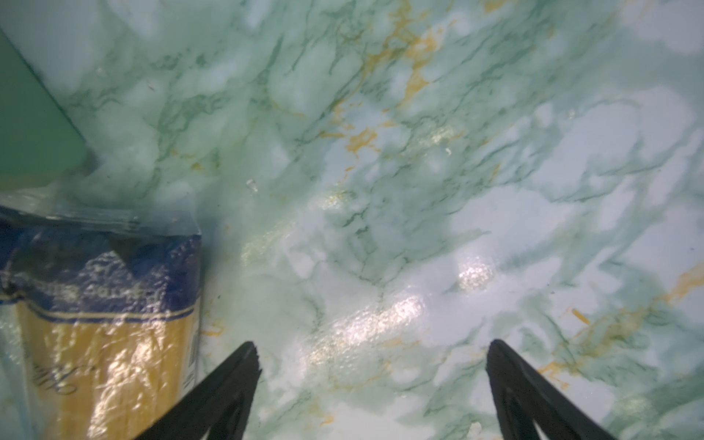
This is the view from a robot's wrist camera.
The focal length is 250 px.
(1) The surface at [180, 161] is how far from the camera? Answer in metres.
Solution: 0.11
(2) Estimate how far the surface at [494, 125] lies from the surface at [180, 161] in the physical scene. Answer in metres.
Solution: 0.13
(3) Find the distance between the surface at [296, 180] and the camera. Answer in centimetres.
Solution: 11
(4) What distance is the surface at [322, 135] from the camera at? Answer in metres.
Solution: 0.10
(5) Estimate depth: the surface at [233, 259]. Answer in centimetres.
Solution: 12
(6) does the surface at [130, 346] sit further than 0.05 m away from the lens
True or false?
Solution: True
